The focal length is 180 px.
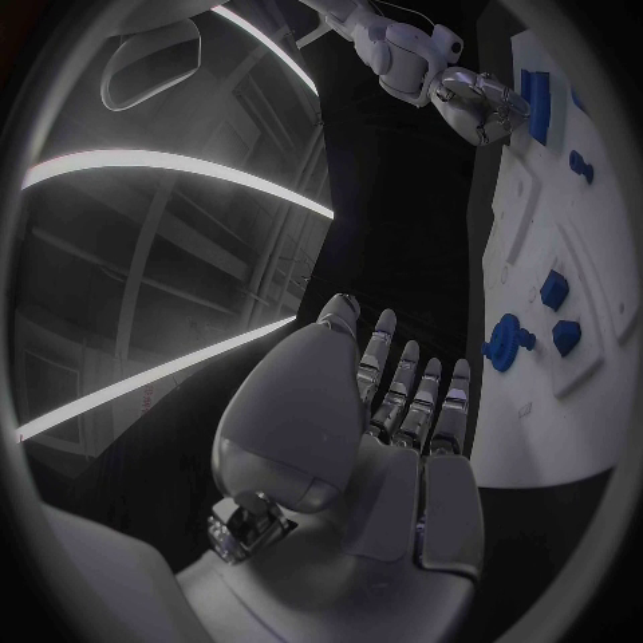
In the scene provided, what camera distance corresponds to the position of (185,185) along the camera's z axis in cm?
153.5

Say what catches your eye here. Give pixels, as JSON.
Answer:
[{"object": "blue round knob", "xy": [507, 343]}]

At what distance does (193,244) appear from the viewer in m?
1.790
